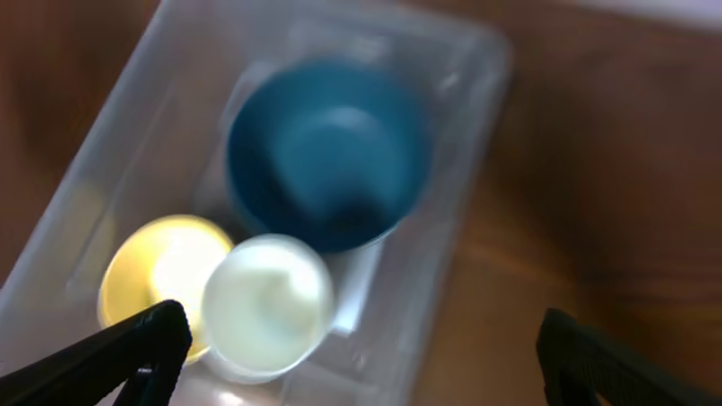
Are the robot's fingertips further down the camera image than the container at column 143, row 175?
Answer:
Yes.
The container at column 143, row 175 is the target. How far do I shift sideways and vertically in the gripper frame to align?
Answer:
Left: 25 cm, then down: 7 cm.
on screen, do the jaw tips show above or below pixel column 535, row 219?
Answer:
Below.
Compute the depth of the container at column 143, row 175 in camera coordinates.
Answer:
42 cm.
